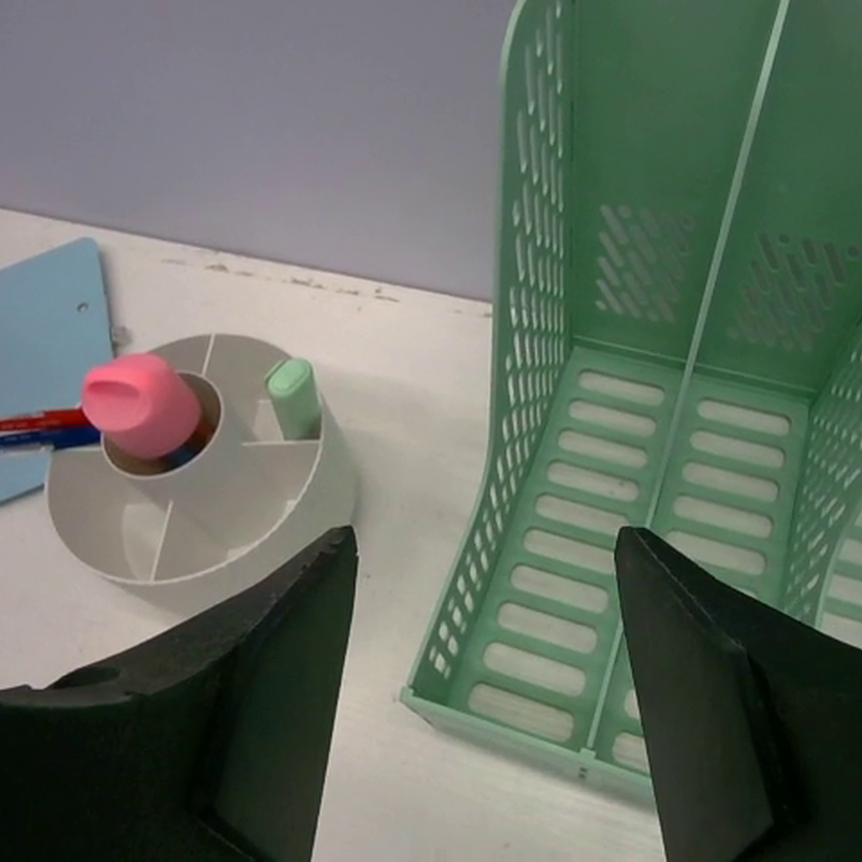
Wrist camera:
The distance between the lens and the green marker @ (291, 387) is 32.2 centimeters.
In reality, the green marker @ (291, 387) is 2.0 centimeters wide.
